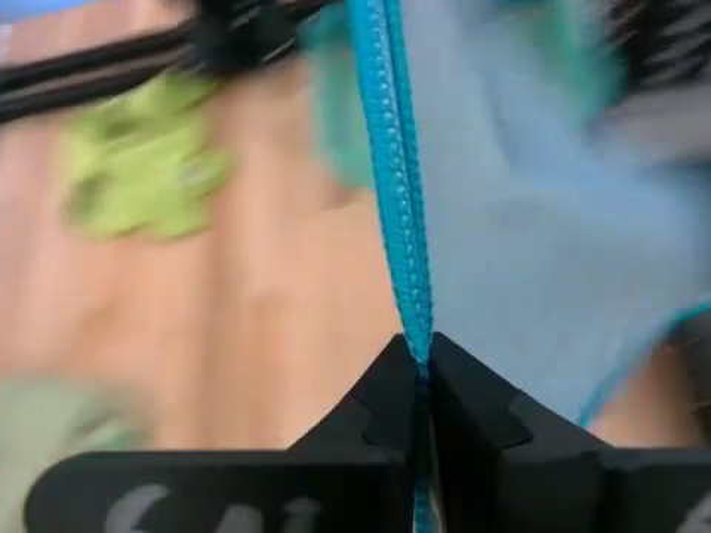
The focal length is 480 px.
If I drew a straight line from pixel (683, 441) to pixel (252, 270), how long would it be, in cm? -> That's roughly 38.5cm.
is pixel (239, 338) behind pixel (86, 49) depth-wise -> Nope.
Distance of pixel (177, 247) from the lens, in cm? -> Pixel (177, 247) sits about 49.7cm away.
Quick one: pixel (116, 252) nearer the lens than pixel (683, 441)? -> Nope.
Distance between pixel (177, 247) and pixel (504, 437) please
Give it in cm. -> Close to 48.2cm.
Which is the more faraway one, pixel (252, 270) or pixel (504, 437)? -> Pixel (252, 270) sits farther back.
